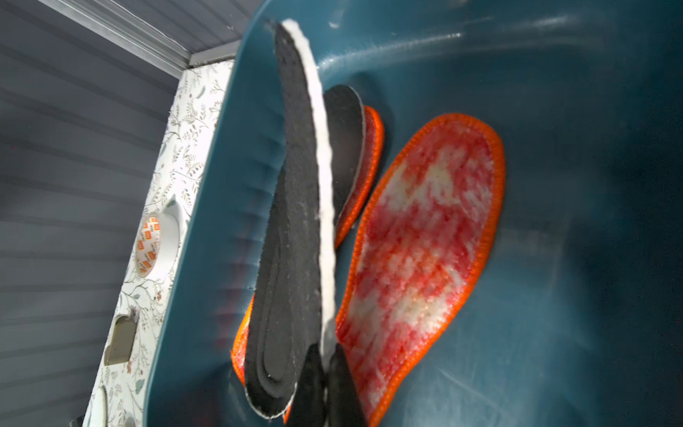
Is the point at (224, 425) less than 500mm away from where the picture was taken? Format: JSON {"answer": true}
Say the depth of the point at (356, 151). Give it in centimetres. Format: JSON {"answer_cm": 18}
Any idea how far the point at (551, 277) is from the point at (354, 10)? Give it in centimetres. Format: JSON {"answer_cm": 18}
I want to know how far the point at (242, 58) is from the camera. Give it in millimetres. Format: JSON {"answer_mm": 204}
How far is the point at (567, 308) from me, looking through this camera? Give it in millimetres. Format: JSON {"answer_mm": 120}
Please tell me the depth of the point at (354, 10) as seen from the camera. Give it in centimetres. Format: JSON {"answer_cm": 17}
